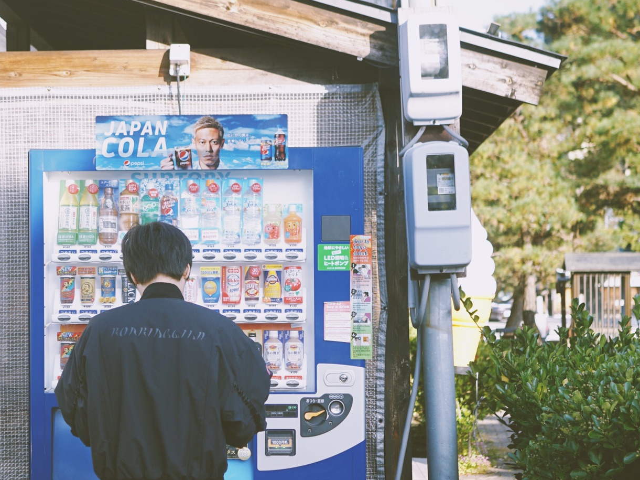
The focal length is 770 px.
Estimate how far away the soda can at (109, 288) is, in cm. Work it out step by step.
Opposite edges: (108, 266), (108, 305)
Actual size: about 18.0 cm
Size in the image = 305 - 266 = 39 px
Depth = focal length * actual size / size in the image = 770 * 18.0 / 39 = 355.4 cm
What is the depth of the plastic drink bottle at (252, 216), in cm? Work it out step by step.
Opposite edges: (252, 178), (251, 245)
Actual size: about 31.1 cm
Size in the image = sqrt((252 - 251)^2 + (245 - 178)^2) = 67 px
Depth = focal length * actual size / size in the image = 770 * 31.1 / 67 = 357.4 cm
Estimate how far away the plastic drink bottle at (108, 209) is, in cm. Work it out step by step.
Opposite edges: (108, 180), (108, 245)
Actual size: about 29.8 cm
Size in the image = 245 - 180 = 65 px
Depth = focal length * actual size / size in the image = 770 * 29.8 / 65 = 353.0 cm
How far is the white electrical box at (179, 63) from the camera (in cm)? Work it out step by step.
Opposite edges: (177, 43), (176, 79)
Actual size: about 17.4 cm
Size in the image = sqrt((177 - 176)^2 + (79 - 43)^2) = 36 px
Depth = focal length * actual size / size in the image = 770 * 17.4 / 36 = 372.2 cm
